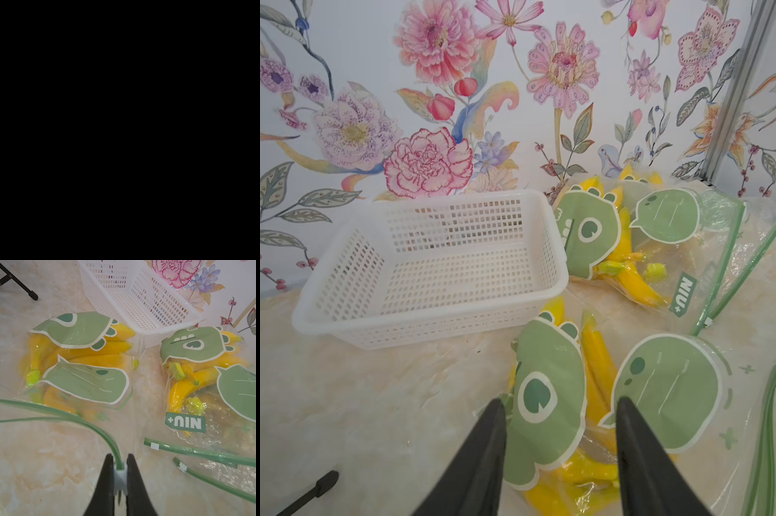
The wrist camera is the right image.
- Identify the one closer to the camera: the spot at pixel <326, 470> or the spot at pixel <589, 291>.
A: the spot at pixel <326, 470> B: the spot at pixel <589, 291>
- A: the spot at pixel <326, 470>
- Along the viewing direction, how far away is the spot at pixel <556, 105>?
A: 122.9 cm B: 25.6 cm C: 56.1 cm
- C: 56.1 cm
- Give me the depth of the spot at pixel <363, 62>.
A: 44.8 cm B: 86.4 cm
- A: 44.8 cm
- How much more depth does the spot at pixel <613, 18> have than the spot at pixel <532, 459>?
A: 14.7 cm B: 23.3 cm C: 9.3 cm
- B: 23.3 cm
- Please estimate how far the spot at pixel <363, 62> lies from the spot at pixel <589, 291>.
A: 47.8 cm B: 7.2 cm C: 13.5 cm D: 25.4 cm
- A: 47.8 cm
